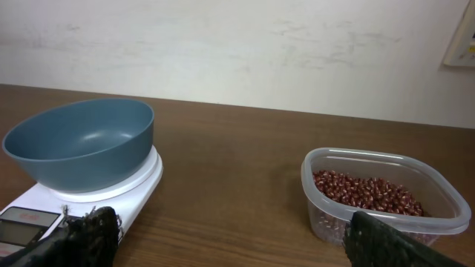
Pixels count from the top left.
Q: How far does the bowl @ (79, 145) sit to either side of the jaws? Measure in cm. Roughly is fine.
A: 24 to the left
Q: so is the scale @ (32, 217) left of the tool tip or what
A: Yep
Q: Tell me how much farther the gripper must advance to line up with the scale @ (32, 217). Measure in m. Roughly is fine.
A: 0.14
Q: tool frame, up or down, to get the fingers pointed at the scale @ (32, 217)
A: down
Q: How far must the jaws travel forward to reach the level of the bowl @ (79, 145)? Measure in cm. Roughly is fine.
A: 25
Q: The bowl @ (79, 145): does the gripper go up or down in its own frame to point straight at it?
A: down
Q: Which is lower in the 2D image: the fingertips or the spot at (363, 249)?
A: The spot at (363, 249)
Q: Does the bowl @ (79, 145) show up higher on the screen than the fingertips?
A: Yep
